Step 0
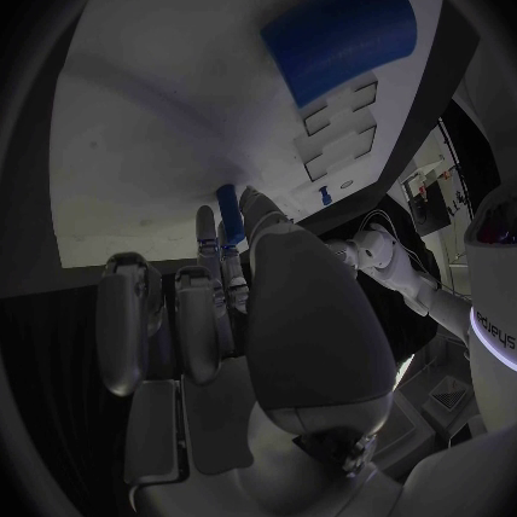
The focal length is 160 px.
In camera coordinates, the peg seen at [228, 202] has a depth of 0.120 metres.
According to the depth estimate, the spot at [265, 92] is 0.072 metres from the camera.
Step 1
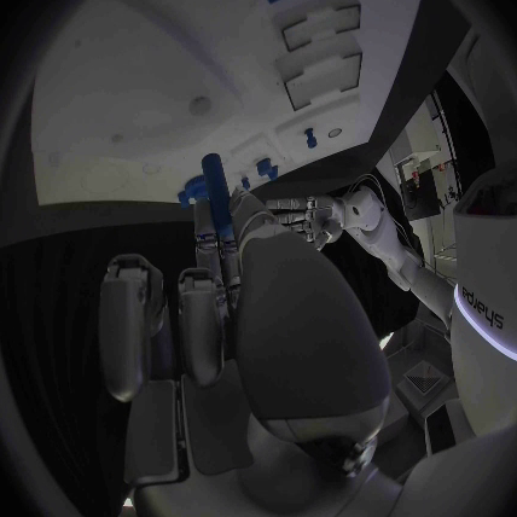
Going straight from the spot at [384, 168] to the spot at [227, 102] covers 1.667 metres.
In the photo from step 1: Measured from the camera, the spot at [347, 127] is 0.187 metres away.
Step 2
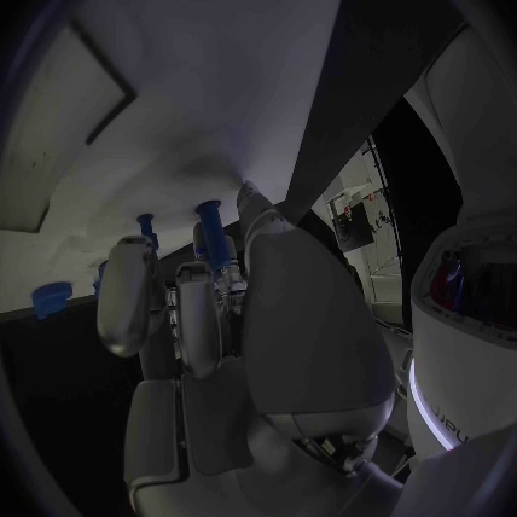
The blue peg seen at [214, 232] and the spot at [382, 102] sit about 0.154 metres from each other.
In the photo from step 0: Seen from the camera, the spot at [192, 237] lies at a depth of 0.219 metres.
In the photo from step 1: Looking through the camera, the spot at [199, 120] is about 0.117 metres away.
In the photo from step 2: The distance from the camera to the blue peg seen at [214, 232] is 0.122 metres.
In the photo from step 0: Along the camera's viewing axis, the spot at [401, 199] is 1.110 metres out.
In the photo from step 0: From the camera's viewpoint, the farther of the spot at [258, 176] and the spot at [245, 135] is the spot at [258, 176].
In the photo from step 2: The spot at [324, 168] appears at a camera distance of 0.170 metres.
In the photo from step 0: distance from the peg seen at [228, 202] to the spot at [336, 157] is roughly 0.099 metres
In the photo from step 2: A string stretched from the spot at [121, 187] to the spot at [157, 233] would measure 0.069 metres.
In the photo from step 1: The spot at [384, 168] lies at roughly 1.142 metres from the camera.
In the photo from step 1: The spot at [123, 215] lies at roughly 0.244 metres from the camera.
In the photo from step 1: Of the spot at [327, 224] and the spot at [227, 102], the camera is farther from the spot at [327, 224].
